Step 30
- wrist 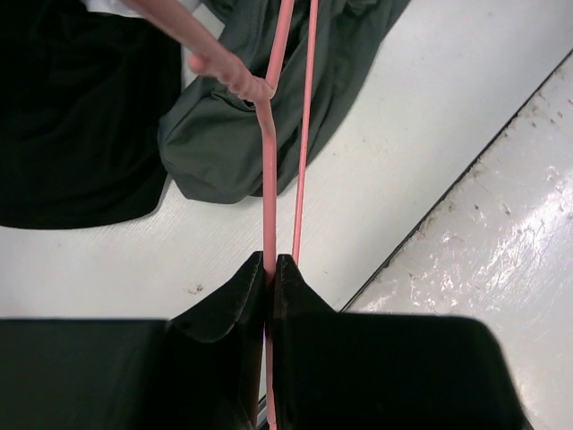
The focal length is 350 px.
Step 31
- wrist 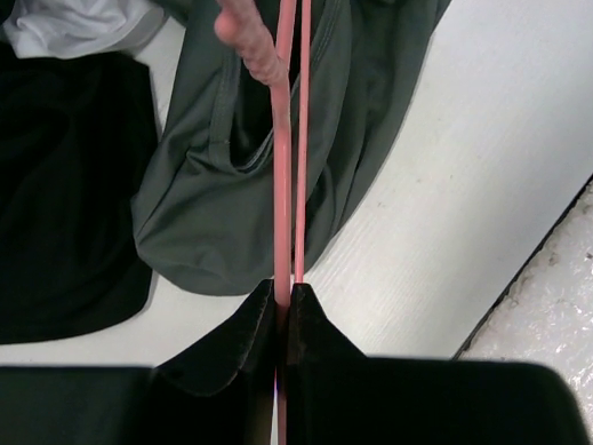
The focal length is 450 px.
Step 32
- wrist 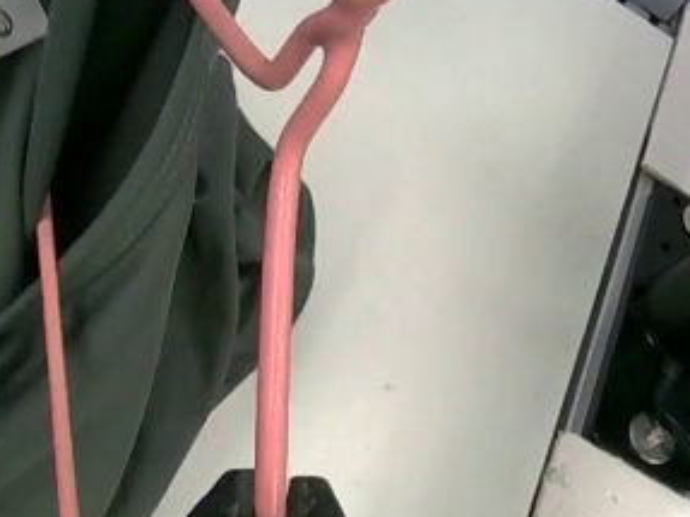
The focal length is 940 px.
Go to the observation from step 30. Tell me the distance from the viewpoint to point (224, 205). Roughly 388 millimetres.
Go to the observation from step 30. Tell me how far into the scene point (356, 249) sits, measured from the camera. Somewhere near 392 millimetres.
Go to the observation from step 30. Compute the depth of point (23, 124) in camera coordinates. 335 millimetres from the camera.
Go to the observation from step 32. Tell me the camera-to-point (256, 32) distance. Depth: 551 millimetres.
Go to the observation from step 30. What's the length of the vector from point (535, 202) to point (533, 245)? Roughly 49 millimetres.
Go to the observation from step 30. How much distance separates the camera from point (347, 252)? 392 millimetres or so.
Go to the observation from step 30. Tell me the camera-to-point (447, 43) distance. About 376 millimetres from the camera.
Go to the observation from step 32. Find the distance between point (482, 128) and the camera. Around 582 millimetres.
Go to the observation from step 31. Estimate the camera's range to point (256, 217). I'd estimate 301 millimetres.
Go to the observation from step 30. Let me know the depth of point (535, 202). Point (535, 202) sits about 386 millimetres away.
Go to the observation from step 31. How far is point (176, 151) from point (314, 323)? About 193 millimetres, straight-line.
